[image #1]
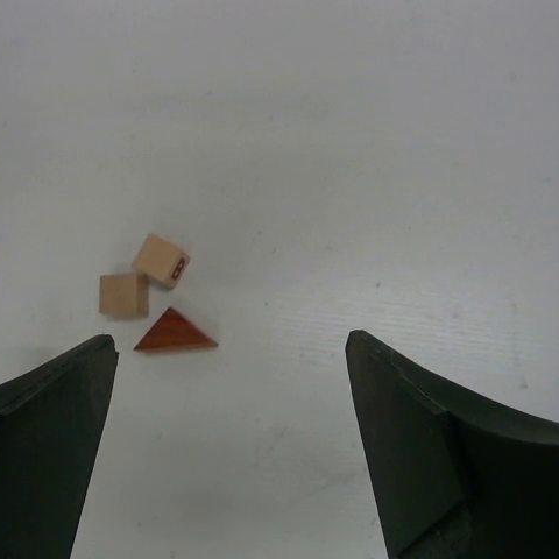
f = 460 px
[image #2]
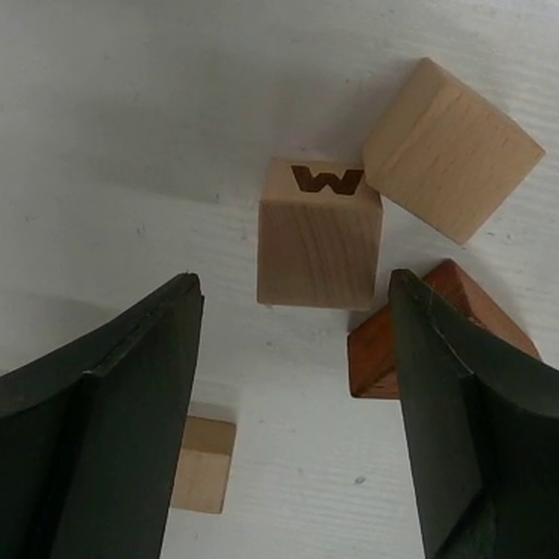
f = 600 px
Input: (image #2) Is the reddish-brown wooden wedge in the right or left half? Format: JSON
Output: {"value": "right"}
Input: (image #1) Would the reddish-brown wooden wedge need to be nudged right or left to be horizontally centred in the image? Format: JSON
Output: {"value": "right"}
